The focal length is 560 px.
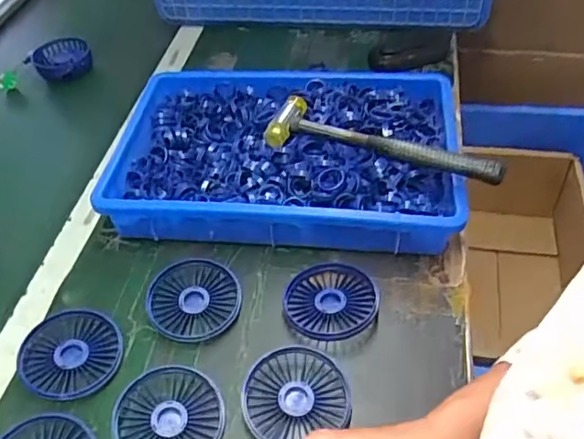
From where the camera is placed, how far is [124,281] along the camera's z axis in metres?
0.566

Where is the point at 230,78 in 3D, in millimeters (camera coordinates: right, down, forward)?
(-76, -173, 696)

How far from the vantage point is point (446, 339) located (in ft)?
1.666

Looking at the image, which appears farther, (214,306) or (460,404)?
(214,306)

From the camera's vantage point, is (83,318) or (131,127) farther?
(131,127)

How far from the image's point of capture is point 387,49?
82.9cm

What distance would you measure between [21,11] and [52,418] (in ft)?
3.318

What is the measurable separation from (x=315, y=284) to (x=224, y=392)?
0.463 ft

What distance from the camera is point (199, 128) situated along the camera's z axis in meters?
0.683

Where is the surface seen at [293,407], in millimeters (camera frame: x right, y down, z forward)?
(1, 153, 461)

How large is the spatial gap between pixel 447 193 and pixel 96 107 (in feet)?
1.984

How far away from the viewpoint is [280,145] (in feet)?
1.962

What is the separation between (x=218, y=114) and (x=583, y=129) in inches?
26.54

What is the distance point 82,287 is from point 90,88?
44.8 centimetres

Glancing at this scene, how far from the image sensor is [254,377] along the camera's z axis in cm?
47.8

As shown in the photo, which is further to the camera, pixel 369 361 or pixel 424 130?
pixel 424 130

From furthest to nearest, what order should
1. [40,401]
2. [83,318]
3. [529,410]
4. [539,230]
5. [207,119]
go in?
[539,230]
[207,119]
[83,318]
[40,401]
[529,410]

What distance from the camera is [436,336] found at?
0.511m

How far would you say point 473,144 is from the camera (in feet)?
3.328

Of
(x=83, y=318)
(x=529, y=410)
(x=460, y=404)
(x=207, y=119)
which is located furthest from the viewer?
(x=207, y=119)

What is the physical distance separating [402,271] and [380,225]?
61mm

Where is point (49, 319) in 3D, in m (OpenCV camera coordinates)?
(-0.221, 0.091, 0.510)

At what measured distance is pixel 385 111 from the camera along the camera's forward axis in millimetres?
613
